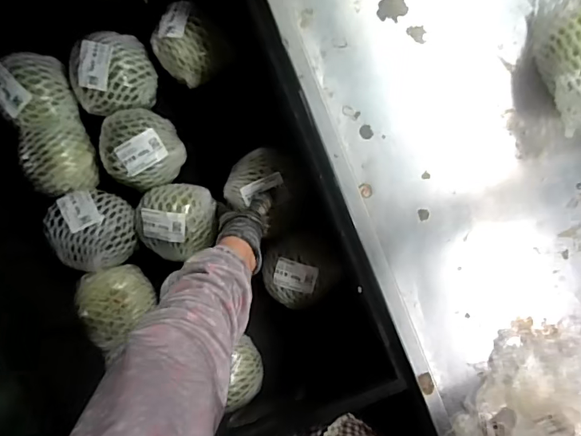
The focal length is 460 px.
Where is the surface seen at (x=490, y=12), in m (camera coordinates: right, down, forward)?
(0.237, -0.239, 0.543)

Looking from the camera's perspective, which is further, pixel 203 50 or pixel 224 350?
pixel 203 50

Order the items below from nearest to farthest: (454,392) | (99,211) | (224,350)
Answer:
1. (224,350)
2. (454,392)
3. (99,211)

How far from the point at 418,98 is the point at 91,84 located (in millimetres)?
434

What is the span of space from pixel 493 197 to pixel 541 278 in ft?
0.376

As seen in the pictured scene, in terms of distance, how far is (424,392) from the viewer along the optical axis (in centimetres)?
48.0

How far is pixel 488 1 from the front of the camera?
54.4 cm

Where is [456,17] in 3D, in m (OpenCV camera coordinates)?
(0.196, -0.232, 0.545)

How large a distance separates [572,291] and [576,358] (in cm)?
8.1

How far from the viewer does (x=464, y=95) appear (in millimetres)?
541

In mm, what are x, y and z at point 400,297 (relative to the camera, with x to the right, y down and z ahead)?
(127, 91, 503)

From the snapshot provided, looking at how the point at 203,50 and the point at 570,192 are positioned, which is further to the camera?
the point at 203,50

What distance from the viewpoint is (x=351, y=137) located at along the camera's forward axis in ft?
1.732

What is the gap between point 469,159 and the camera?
0.528m

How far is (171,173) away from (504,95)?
0.456 metres

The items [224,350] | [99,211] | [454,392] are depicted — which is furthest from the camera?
[99,211]

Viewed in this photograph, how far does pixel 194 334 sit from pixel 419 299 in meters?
0.253

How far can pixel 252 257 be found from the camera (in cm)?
55.6

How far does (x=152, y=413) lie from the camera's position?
30.0cm

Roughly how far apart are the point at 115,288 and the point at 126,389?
1.159 ft

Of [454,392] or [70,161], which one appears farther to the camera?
[70,161]

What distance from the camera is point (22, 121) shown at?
26.70 inches

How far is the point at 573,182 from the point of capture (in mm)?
522
